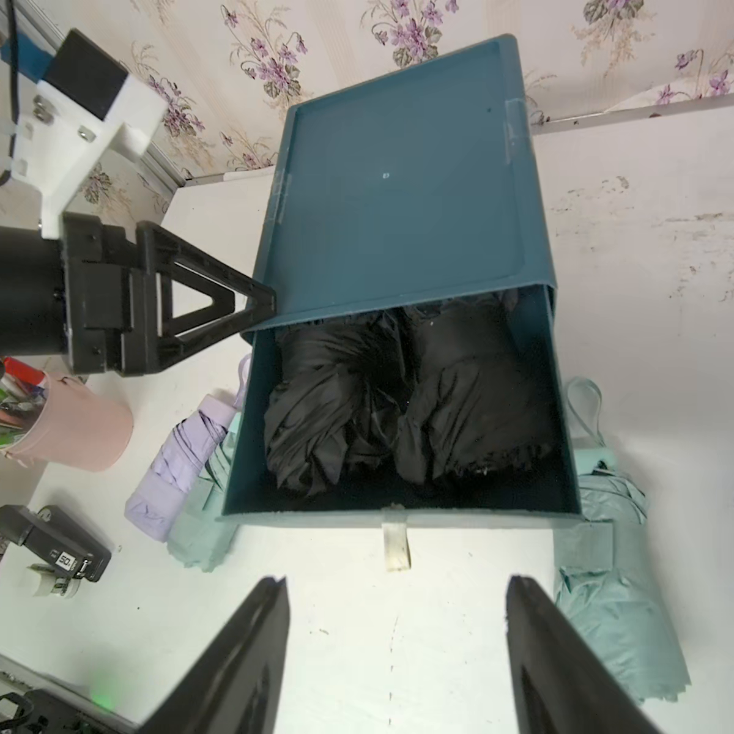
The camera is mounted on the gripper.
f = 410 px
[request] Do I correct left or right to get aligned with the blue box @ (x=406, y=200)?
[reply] Right
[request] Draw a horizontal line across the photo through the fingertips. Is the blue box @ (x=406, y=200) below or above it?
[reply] Above
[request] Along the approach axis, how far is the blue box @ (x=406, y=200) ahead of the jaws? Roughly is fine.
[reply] 0.21m
